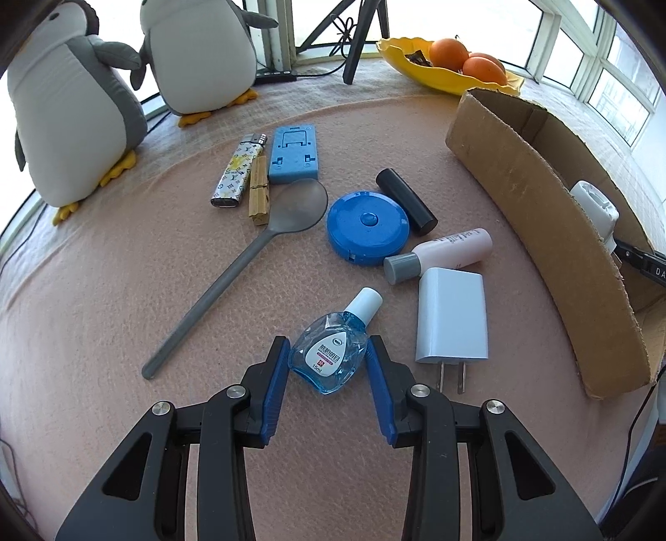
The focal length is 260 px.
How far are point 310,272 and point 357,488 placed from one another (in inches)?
4.80

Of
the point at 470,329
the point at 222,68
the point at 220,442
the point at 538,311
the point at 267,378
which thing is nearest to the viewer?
the point at 220,442

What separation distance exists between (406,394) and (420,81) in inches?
13.71

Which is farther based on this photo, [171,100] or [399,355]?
[171,100]

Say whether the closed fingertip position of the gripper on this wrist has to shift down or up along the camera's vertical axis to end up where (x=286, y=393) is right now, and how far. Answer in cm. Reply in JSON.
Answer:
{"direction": "down", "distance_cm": 2.3}

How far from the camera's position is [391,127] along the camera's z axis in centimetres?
21.4

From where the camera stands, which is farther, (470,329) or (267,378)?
(470,329)

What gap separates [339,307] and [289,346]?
3.5 centimetres

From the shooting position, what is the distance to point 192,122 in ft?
0.765

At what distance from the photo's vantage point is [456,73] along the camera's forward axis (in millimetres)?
195

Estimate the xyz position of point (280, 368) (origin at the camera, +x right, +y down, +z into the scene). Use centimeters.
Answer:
(-1.9, 3.7, 9.7)

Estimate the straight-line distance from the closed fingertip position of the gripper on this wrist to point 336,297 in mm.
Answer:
26

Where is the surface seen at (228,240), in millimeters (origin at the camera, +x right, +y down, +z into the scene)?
(-65, -24, 158)

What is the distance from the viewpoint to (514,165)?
0.126 metres

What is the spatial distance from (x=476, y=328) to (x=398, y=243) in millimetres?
63

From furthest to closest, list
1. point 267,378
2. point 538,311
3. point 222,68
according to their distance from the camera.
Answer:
point 222,68, point 538,311, point 267,378

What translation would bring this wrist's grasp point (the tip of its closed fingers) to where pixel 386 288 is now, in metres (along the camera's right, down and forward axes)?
(0.033, -0.028, 0.011)

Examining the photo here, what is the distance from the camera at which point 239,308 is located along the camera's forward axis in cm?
13.8

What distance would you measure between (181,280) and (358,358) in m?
0.118

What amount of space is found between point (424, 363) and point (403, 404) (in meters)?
0.056

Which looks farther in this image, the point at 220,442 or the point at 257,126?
the point at 257,126

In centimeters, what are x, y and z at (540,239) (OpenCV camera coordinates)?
(14.2, -2.5, 12.8)

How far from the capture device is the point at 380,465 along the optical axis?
101mm

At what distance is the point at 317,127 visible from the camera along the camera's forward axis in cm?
21.2

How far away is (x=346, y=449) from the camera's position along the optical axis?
10.5 cm

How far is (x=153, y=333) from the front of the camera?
0.428ft

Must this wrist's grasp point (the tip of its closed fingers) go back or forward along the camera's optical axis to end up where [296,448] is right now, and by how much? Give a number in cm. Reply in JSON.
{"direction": "back", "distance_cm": 2.5}
